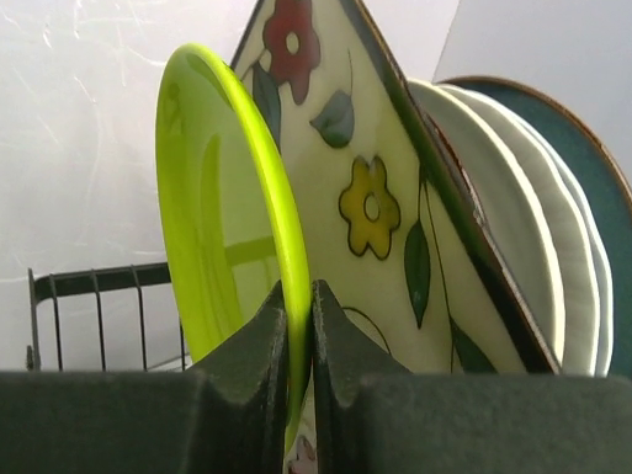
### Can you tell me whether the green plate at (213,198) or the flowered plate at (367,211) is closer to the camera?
the flowered plate

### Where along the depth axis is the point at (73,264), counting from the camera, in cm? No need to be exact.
roughly 43cm

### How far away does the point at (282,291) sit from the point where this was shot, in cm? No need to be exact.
roughly 13cm

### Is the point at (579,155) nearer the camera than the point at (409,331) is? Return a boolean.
false

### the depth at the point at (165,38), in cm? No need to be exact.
roughly 37cm

